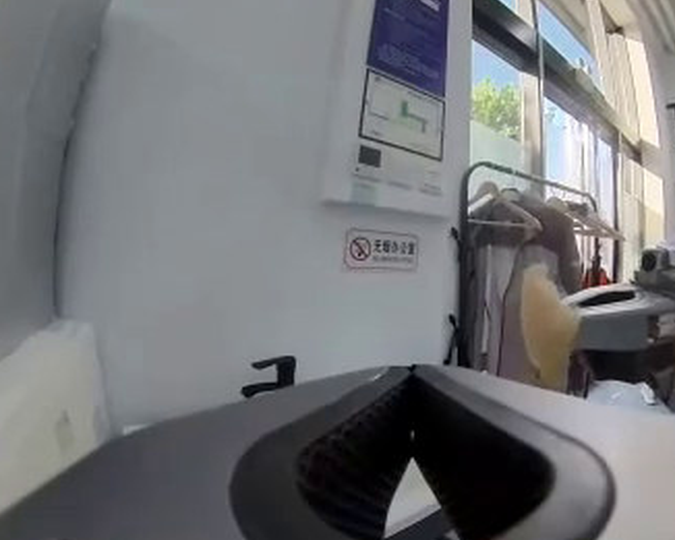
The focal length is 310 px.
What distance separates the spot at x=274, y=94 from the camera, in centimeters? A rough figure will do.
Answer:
71 cm
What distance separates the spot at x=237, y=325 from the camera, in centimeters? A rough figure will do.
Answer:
76 cm
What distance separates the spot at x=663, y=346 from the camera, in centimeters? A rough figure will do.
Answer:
16 cm
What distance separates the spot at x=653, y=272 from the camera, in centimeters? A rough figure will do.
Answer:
19 cm
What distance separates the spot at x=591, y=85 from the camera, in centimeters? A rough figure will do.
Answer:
169 cm
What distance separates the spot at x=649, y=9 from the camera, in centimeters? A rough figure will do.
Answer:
178 cm
